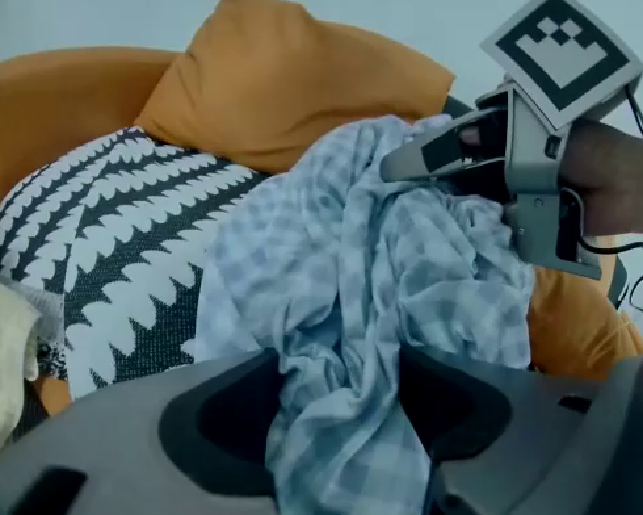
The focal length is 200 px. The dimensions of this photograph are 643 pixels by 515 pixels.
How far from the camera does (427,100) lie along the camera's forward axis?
0.823ft

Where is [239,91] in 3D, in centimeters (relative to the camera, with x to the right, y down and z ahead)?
(-10.6, -20.6, 19.5)

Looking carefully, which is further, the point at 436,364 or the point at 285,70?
the point at 285,70

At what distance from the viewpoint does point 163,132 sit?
0.21m

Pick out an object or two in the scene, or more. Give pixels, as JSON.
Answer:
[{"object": "shirt", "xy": [369, 258]}, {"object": "sofa", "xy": [53, 97]}]

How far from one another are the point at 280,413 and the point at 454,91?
612 mm

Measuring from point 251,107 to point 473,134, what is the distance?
240mm

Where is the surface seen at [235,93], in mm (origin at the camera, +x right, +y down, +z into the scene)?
(-110, -202, 196)

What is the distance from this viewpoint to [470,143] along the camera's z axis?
0.10 m

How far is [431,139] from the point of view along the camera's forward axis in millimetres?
108

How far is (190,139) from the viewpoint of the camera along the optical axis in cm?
22.1

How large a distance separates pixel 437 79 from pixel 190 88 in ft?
1.27

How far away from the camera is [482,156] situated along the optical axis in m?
0.09

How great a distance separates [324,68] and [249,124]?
12.6 cm

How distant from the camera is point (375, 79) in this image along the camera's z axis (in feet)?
0.70

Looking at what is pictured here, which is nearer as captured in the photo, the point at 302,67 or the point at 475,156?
the point at 475,156

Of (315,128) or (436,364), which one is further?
(315,128)

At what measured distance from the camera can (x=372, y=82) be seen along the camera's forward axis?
0.22 metres
